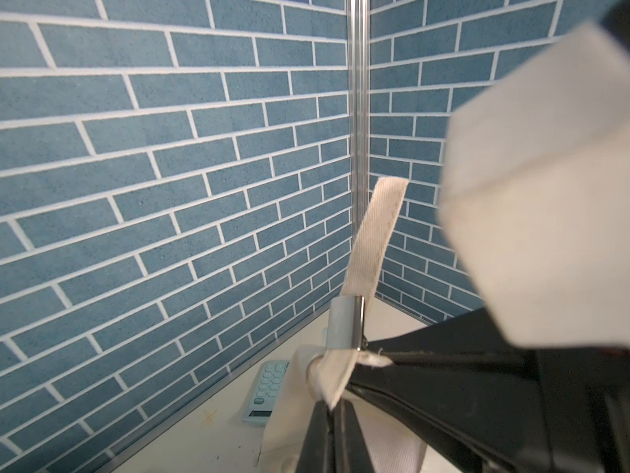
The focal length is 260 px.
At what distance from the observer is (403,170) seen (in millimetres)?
588

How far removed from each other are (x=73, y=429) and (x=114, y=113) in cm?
43.4

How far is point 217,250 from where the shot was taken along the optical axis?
49.3 cm

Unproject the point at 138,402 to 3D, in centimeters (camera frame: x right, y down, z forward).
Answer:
(-30.3, 26.7, 45.8)

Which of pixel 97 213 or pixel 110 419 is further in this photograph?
pixel 110 419

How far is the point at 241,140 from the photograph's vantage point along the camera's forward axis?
472 millimetres

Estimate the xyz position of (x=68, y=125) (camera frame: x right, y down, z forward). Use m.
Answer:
(-0.282, -0.118, 0.331)

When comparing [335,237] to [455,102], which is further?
[335,237]

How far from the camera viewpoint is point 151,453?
0.43 meters

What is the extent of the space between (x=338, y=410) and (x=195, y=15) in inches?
18.91

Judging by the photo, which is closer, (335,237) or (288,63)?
(288,63)

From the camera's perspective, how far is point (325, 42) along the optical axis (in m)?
0.53

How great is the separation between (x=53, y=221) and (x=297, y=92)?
0.41 metres

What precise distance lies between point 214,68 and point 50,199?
0.867 feet

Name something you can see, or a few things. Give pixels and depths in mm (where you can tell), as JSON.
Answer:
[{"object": "teal calculator", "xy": [266, 385], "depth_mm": 498}, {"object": "silver buckle", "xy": [346, 328]}]

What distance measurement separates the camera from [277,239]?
57.9 cm

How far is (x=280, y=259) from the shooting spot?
60.1 cm

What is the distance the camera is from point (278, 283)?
2.017ft
